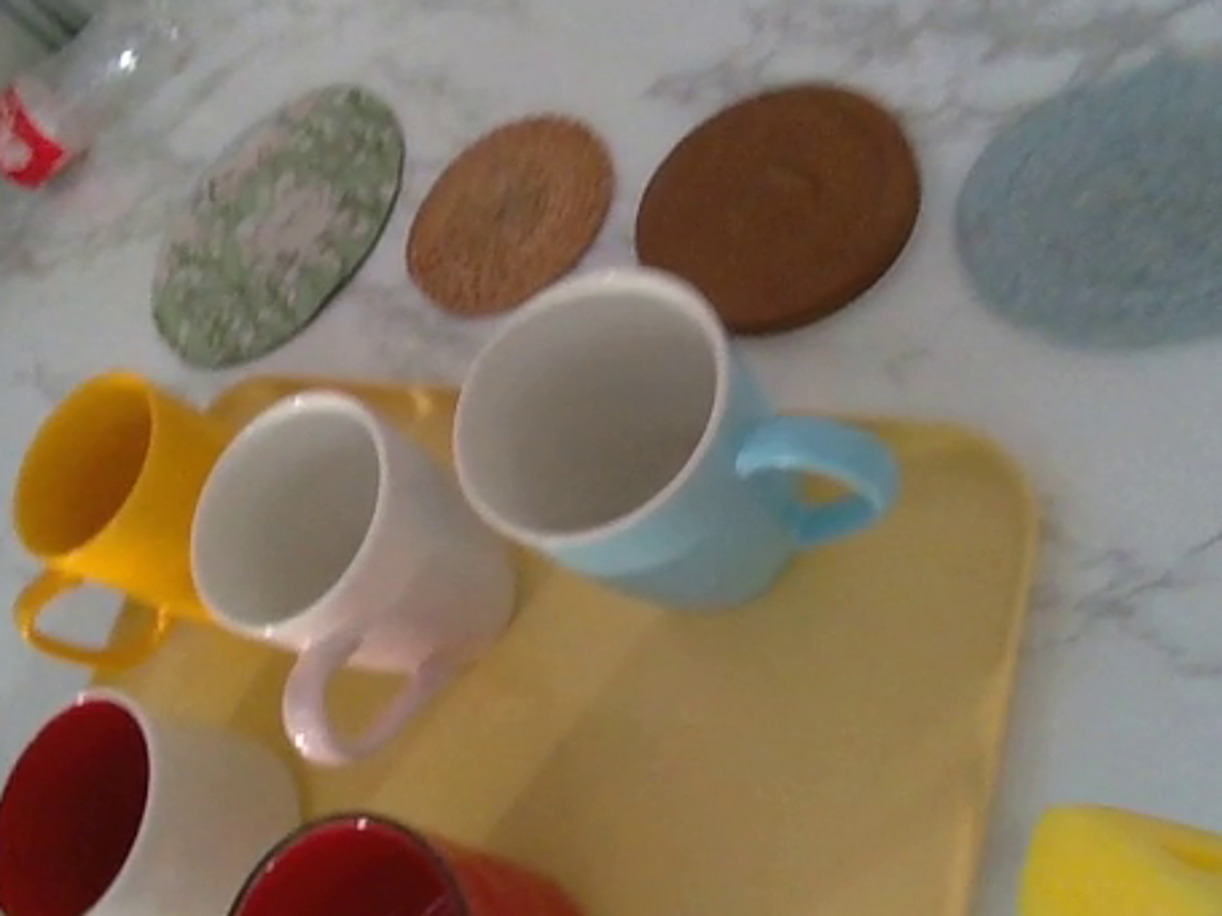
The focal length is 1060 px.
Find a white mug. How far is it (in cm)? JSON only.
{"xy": [374, 600], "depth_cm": 31.9}
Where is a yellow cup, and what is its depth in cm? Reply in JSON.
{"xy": [119, 463], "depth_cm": 44.9}
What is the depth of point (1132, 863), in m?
0.078
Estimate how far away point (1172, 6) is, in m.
0.359
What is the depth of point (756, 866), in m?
0.312
